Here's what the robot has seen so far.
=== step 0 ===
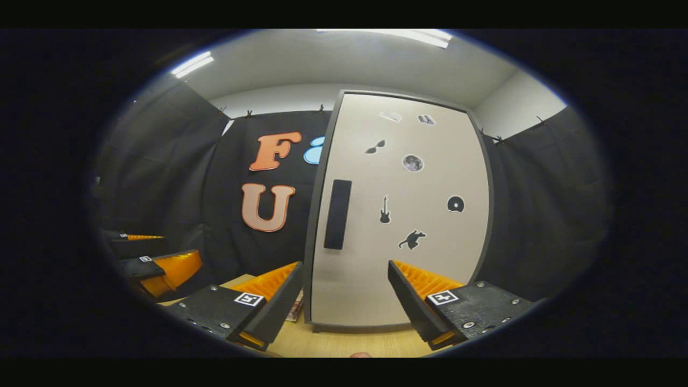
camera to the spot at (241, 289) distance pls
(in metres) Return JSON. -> {"estimate_m": 0.081}
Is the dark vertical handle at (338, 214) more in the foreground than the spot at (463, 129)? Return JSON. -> {"estimate": true}
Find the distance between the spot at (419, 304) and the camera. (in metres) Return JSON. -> {"estimate_m": 0.070}
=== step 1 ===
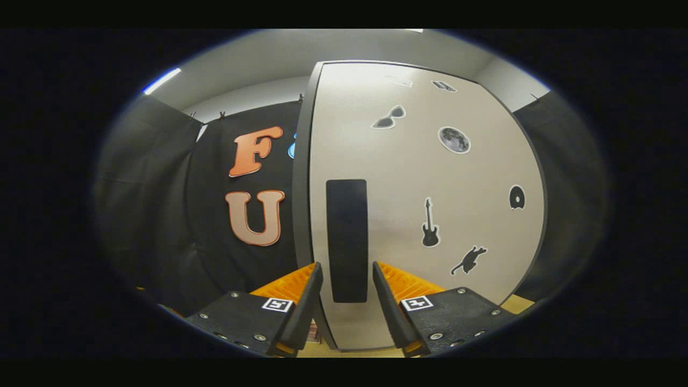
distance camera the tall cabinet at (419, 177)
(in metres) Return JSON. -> {"estimate_m": 0.168}
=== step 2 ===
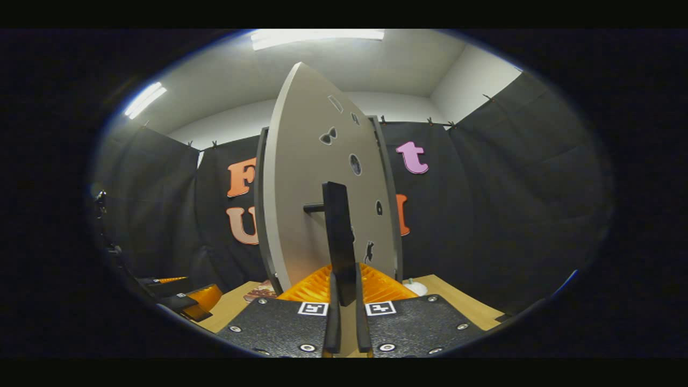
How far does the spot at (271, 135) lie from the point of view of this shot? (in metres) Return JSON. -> {"estimate_m": 0.070}
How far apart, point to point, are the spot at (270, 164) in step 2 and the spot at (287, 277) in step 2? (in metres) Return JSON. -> {"estimate_m": 0.053}
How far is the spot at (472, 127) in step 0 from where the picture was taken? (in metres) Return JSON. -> {"estimate_m": 0.346}
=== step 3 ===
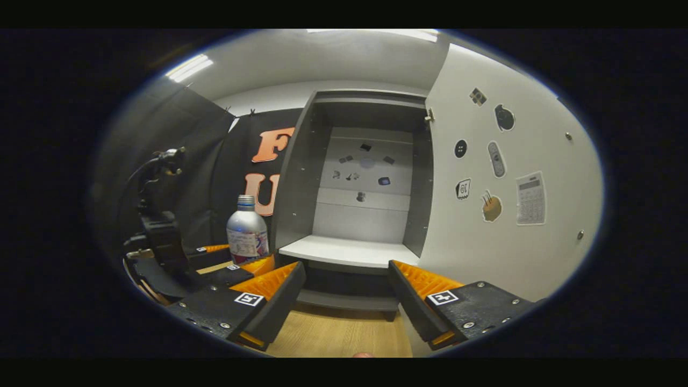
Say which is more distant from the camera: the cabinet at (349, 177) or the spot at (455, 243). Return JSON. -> {"estimate": "cabinet at (349, 177)"}
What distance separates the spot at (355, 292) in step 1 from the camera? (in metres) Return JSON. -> {"estimate_m": 0.149}
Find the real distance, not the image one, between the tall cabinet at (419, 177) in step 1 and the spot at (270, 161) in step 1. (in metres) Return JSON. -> {"estimate_m": 0.789}
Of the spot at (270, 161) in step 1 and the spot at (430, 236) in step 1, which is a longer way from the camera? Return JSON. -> {"estimate": "spot at (270, 161) in step 1"}
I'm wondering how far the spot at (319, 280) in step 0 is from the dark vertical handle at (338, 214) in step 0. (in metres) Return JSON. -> {"estimate_m": 0.167}
